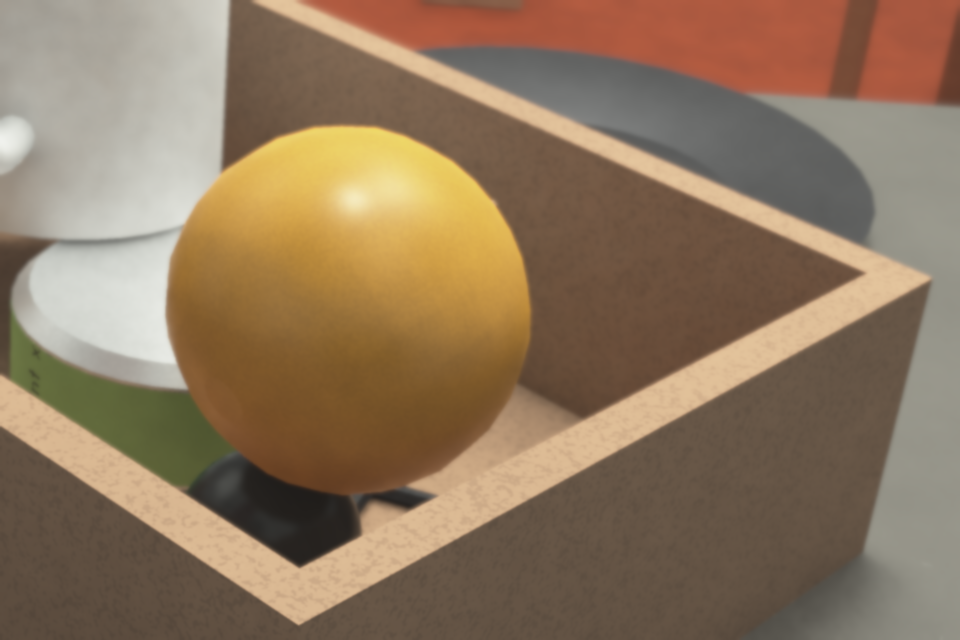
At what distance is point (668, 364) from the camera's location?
0.503 m

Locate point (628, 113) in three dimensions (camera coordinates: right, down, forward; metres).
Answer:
(0.052, -0.072, 0.707)

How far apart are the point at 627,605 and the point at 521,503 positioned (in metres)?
0.059

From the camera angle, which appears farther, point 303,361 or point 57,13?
point 57,13

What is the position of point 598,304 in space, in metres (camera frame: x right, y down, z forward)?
(0.030, -0.004, 0.513)

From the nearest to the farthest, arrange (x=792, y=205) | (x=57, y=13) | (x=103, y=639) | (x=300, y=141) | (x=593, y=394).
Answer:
(x=103, y=639)
(x=300, y=141)
(x=57, y=13)
(x=593, y=394)
(x=792, y=205)

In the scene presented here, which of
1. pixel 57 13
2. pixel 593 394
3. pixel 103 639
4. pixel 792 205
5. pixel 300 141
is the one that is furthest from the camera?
pixel 792 205

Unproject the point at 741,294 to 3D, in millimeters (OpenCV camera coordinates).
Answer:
(62, -6, 482)

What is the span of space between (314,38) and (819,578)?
0.655ft

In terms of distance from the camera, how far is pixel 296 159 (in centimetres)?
38.5

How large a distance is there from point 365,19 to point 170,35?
6.827 feet

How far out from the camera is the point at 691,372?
40.6 centimetres

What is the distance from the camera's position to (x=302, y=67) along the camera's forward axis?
1.834ft

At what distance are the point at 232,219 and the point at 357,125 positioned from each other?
0.572ft

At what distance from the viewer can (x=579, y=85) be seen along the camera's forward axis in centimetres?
71.6

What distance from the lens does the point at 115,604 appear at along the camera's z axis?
13.81 inches

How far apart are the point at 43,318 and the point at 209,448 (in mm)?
49

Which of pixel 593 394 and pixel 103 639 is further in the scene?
pixel 593 394

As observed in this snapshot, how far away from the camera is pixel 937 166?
0.718 meters

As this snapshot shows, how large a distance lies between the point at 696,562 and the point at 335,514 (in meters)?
0.075

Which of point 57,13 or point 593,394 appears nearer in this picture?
point 57,13

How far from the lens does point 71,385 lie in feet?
1.520

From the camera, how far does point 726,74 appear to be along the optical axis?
2.533m
